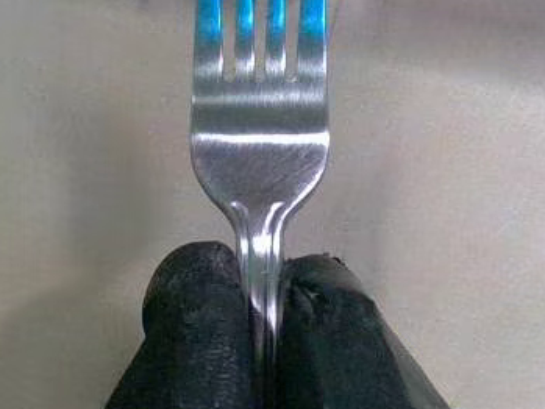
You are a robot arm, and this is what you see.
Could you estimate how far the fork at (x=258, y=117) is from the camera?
Around 11.3 centimetres.
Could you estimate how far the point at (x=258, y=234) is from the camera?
Around 10.4 centimetres.
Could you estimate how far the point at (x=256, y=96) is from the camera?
Around 11.5 centimetres.
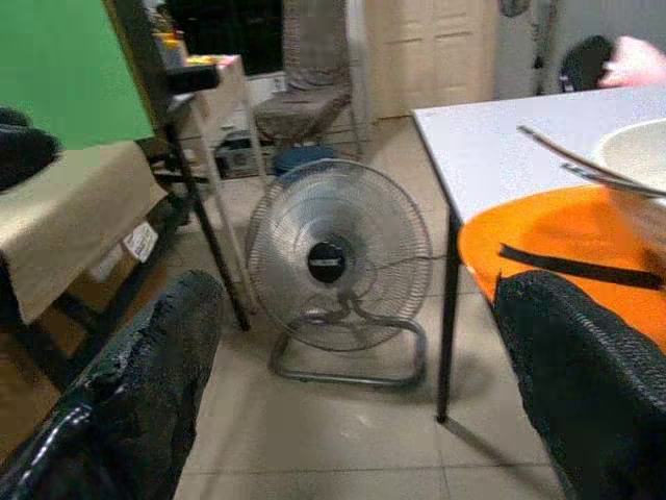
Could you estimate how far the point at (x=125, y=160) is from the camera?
Around 60.5 centimetres.
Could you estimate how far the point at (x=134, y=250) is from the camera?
Around 65.6 centimetres.
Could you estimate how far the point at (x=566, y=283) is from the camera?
Around 8.1 centimetres.
